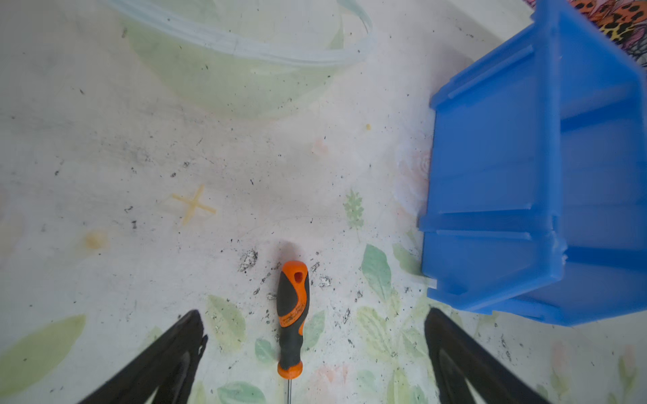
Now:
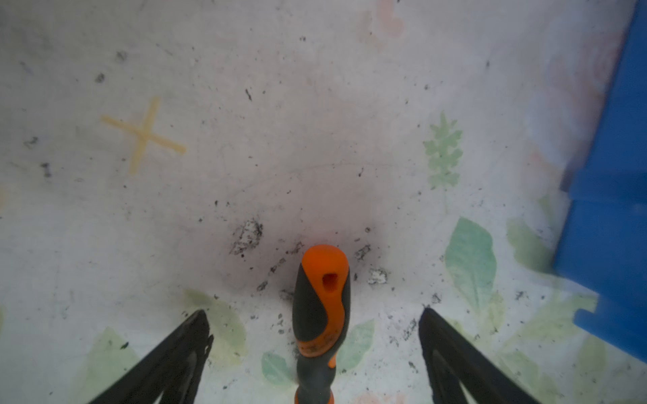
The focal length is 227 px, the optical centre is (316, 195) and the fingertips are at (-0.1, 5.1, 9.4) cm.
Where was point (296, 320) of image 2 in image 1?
[280, 304]
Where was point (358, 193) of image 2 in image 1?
[310, 232]
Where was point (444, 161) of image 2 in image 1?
[355, 213]
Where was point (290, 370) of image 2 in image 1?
[273, 351]
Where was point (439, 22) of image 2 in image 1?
[345, 147]
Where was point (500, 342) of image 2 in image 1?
[401, 322]
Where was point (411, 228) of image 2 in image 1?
[341, 251]
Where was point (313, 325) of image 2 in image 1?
[290, 304]
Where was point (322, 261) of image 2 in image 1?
[294, 265]
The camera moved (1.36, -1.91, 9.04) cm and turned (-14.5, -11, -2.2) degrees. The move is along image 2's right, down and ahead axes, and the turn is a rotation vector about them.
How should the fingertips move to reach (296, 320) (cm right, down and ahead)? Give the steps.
In image 1: (280, 304)
Lens distortion: small
Corrected for the turn = (280, 304) rotated by (14.5, 11, 2.2) degrees = (322, 238)
Shift in y = 238 - 320 = -82 px
Pixels from centre = 238 - 195 = 43 px
Depth = (focal length * move down - pixels from centre * move ahead) / shift = (227 * (-1.91) - 43 * 9.04) / (-82) = (-433.57 - 388.72) / (-82) = -822.29 / (-82) = 10.0 cm
Right of the camera: about -0.9 cm
Down from the camera: about 5.2 cm
Offset = (right, down, depth) - fingertips = (-0.9, 5.2, 10.0) - (-0.1, 5.1, 9.4) = (-0.8, 0.1, 0.6) cm
Between the fingers? yes
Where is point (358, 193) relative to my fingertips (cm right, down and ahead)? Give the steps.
In image 1: (310, 232)
Lens distortion: small, but non-square pixels can throw off triangulation
Depth by eye: about 11.2 cm
Right of the camera = (x - centre x) * depth / focal length = (358 - 316) * 11.2 / 227 = 2.1 cm
Down from the camera = (y - centre y) * depth / focal length = (193 - 195) * 11.2 / 227 = -0.1 cm
Offset = (right, down, depth) - fingertips = (2.1, -0.1, 11.2) - (-0.1, 5.1, 9.4) = (2.2, -5.2, 1.8) cm
Between the fingers? no
